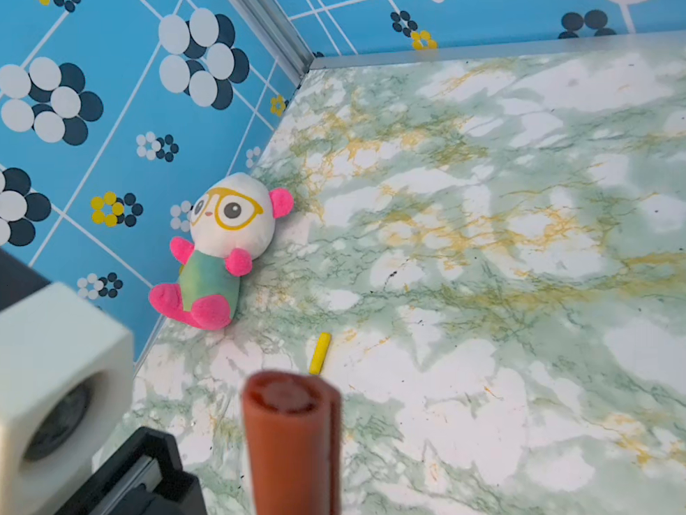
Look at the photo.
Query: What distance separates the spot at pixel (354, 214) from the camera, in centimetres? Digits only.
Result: 53.6
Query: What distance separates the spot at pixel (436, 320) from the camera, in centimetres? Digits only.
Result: 42.1
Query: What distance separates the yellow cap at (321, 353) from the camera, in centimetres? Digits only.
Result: 46.5
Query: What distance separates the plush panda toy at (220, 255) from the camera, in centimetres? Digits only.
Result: 54.8
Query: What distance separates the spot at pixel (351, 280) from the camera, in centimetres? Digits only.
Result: 49.5
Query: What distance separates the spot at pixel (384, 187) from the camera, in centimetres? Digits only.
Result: 53.0
